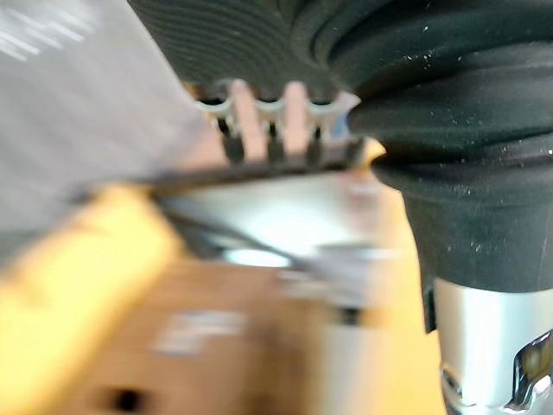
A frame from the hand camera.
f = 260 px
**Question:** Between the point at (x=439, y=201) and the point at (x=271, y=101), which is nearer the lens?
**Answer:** the point at (x=439, y=201)

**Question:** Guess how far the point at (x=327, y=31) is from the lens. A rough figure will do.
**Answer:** 6 centimetres

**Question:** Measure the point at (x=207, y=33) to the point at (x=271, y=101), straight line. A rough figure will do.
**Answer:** 6 centimetres

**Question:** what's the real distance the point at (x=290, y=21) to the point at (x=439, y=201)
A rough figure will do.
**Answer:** 6 centimetres

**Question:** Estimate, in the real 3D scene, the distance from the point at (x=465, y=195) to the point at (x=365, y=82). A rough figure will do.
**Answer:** 4 centimetres

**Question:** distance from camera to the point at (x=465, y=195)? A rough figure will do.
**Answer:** 5 centimetres

